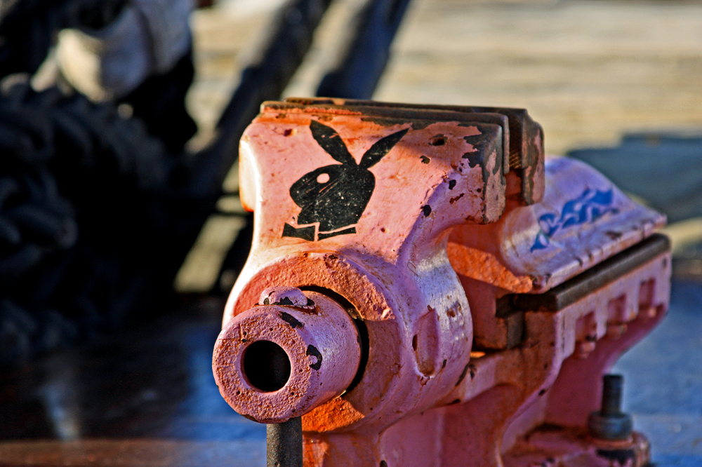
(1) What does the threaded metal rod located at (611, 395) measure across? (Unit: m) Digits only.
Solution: 0.012
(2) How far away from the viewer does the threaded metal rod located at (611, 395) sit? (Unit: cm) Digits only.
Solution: 91.1
